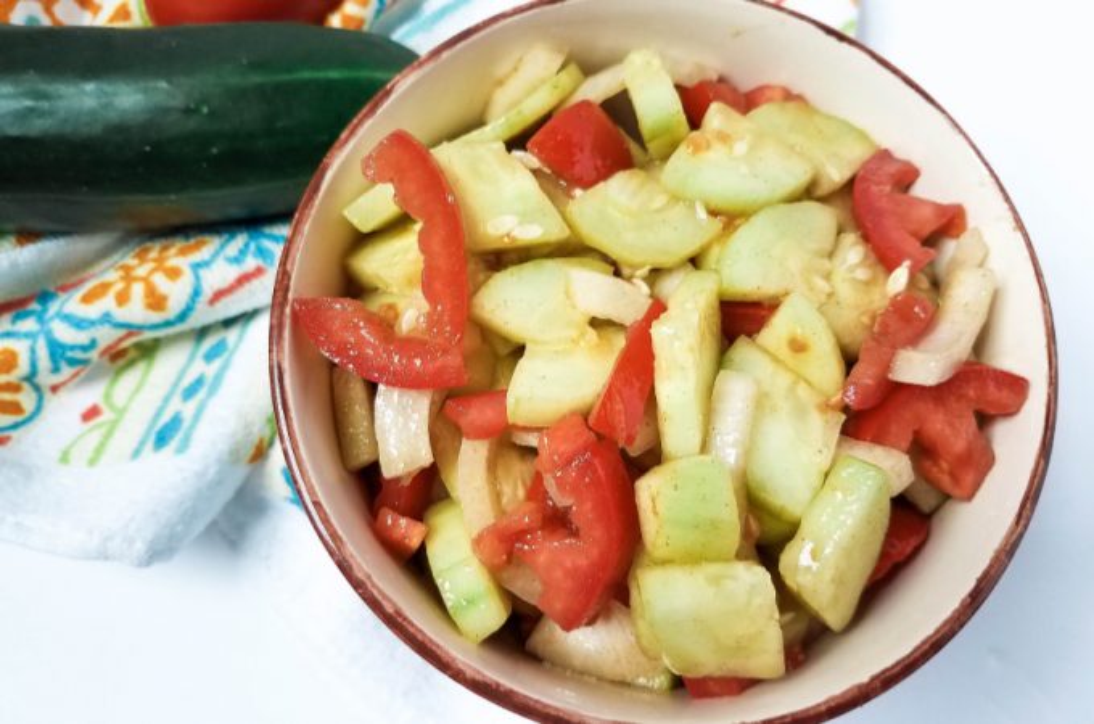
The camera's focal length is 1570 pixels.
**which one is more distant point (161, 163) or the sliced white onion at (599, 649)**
point (161, 163)

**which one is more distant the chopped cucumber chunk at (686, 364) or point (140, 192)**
point (140, 192)

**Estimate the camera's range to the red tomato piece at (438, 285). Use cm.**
32.1

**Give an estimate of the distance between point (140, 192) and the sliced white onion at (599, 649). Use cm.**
17.3

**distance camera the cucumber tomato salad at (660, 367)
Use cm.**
31.5

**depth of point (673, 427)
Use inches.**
12.3

